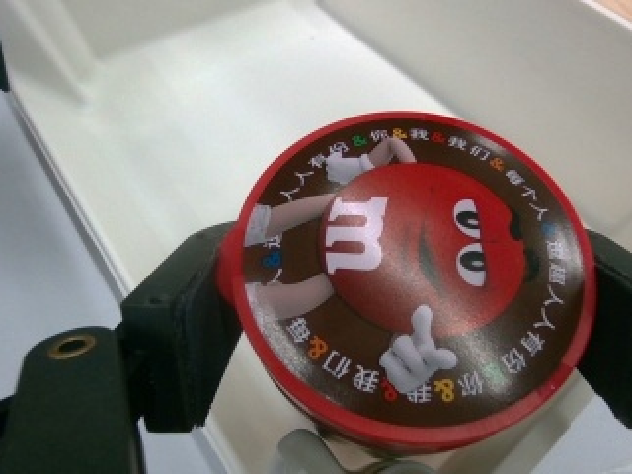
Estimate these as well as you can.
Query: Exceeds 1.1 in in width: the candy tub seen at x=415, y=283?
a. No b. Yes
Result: b
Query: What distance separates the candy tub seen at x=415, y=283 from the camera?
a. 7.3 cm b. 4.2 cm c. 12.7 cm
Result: a
